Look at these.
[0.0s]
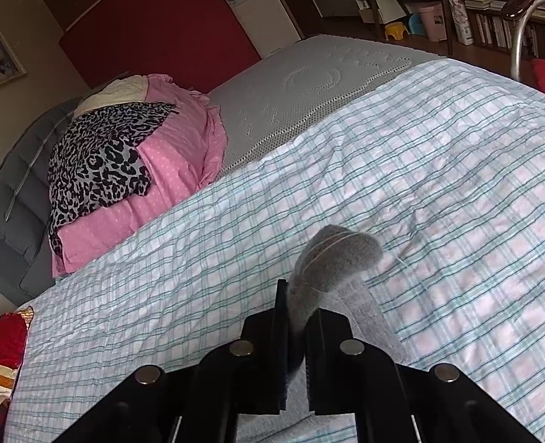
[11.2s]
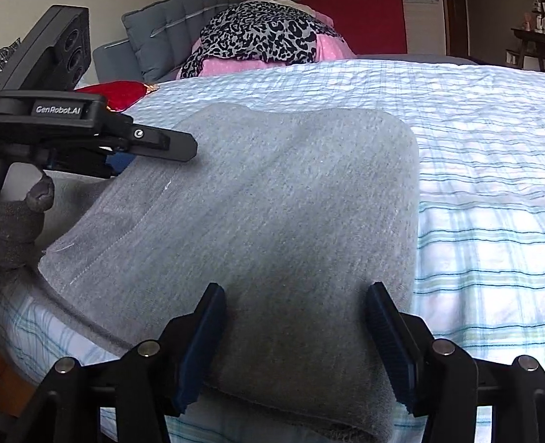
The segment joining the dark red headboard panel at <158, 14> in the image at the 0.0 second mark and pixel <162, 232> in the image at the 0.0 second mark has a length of 120.1 in.
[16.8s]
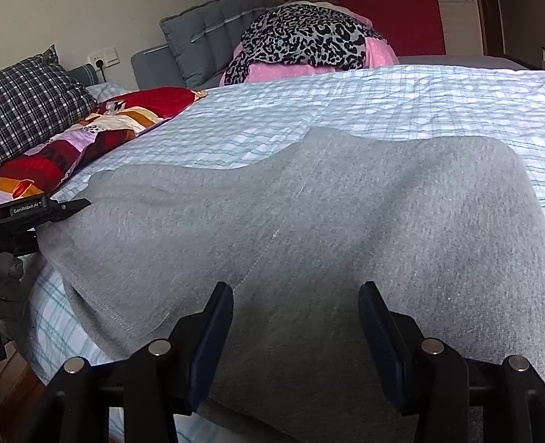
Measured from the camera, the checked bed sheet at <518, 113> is 13.6 in away.
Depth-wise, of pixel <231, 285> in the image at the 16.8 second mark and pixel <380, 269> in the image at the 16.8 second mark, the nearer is pixel <380, 269> in the image at the 16.8 second mark.
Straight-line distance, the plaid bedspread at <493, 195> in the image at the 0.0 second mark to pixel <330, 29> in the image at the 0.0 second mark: 174.1 in.
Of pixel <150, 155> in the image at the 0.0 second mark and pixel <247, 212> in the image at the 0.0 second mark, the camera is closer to pixel <247, 212> in the image at the 0.0 second mark.
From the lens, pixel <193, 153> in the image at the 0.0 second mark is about 42.7 in away.
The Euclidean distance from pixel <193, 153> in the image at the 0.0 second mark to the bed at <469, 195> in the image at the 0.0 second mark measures 38.3 in.
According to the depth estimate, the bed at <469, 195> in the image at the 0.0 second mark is 11.4 in from the camera.
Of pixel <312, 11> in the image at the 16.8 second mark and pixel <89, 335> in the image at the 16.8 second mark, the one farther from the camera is pixel <312, 11> in the image at the 16.8 second mark.
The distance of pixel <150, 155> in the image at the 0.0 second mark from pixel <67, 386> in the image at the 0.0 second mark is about 28.6 in.
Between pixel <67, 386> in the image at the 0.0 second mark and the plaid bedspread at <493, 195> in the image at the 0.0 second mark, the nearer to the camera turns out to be the plaid bedspread at <493, 195> in the image at the 0.0 second mark.
